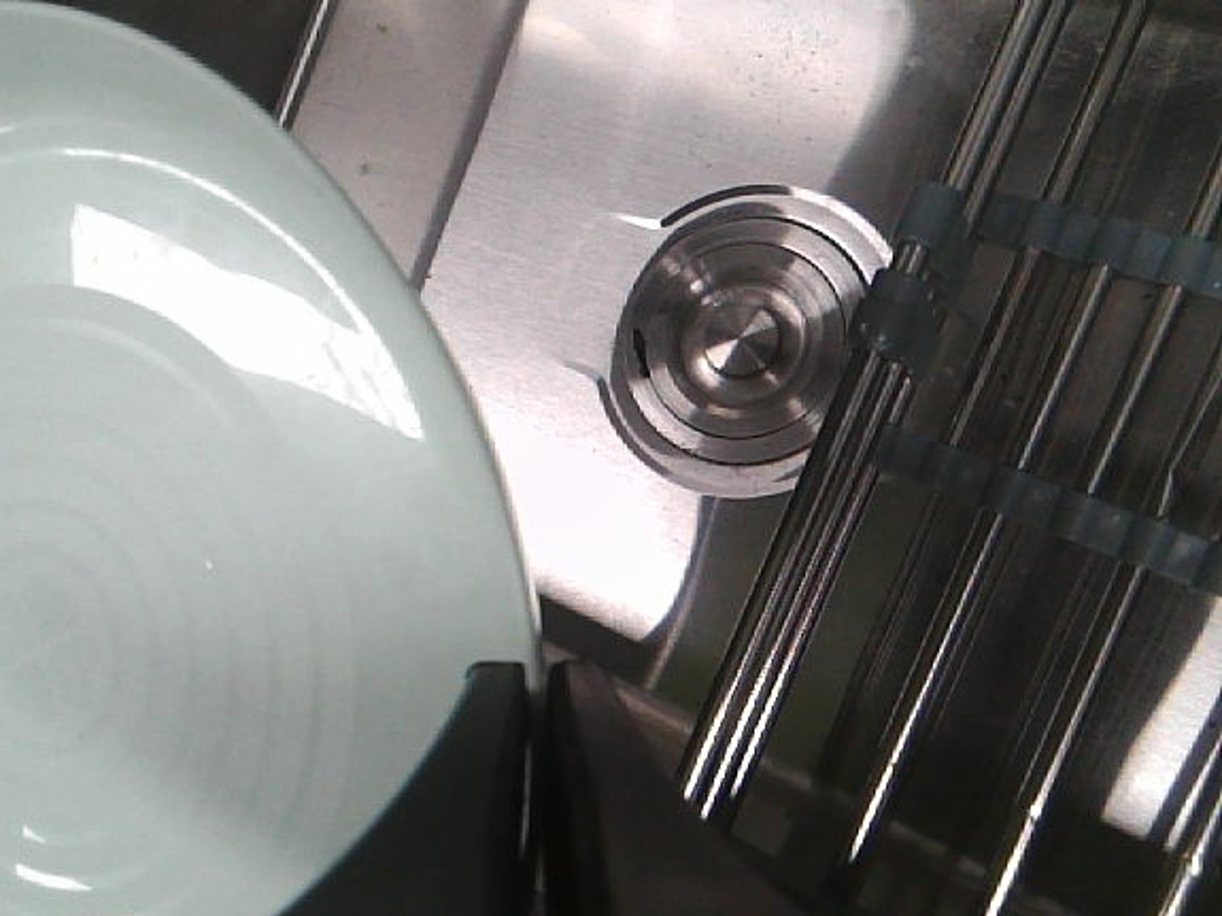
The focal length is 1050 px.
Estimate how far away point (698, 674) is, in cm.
45.2
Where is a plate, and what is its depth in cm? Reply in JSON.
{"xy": [190, 551], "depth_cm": 14.9}
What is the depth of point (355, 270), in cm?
13.7
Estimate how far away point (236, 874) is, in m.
0.144
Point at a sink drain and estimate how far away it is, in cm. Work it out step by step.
Position in the image: (727, 355)
Endpoints: (676, 480), (793, 190)
Apparent size = √((793 - 676)² + (480 - 190)²) = 313 px
True size ≈ 13.6 cm
Distance = focal length · true size / apparent size = 1050 · 13.6 / 313 = 45.6 cm
